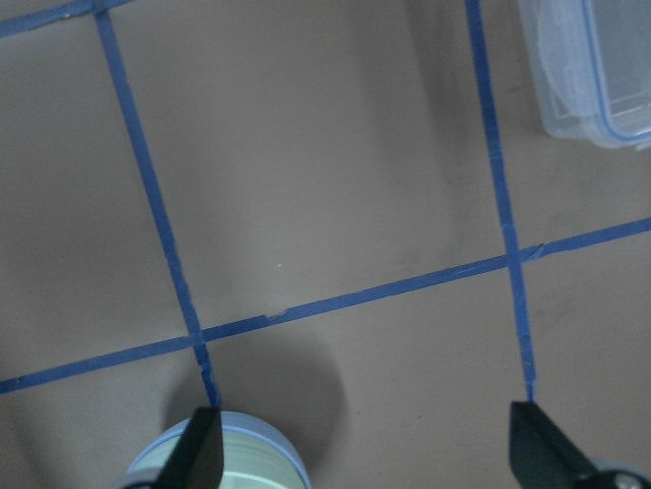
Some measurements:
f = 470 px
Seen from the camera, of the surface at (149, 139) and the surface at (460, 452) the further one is the surface at (460, 452).
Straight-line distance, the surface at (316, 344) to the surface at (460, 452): 5.9 in.
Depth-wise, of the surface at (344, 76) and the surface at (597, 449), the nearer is the surface at (344, 76).
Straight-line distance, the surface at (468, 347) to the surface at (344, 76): 8.8 in.
